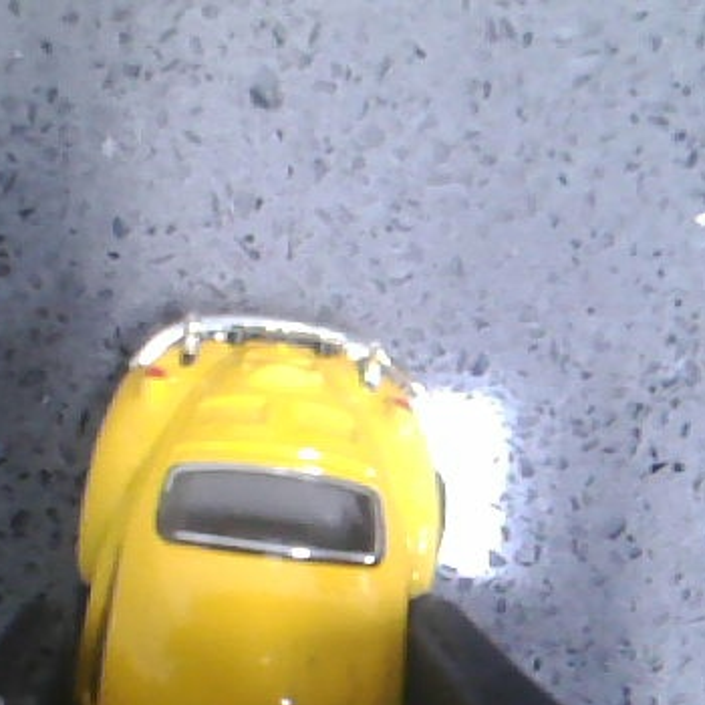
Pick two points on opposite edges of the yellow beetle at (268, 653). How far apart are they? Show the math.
True size ≈ 3.3 cm
Edges: (83, 634), (401, 668)
Apparent size = √((401 - 83)² + (668 - 634)²) = 320 px
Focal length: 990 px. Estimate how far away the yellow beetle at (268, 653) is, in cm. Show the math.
Depth = focal length × true size / apparent size = 990 × 3.3 / 320 = 10.2 cm
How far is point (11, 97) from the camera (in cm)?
13.3
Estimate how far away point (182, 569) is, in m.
0.097
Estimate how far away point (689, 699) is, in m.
0.142
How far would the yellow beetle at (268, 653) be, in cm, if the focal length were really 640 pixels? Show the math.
Depth = focal length × true size / apparent size = 640 × 3.3 / 320 = 6.6 cm
